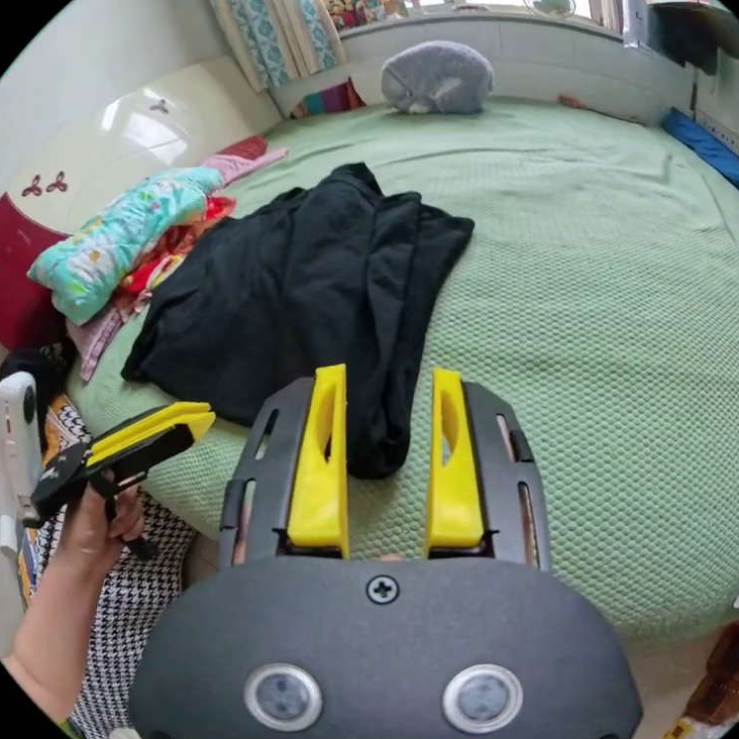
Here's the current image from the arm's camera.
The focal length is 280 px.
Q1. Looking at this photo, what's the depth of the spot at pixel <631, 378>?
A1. about 17.2cm

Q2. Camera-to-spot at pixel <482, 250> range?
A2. about 29.5cm

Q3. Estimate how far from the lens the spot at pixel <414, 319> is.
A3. about 26.3cm

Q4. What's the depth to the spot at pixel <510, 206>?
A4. about 32.3cm

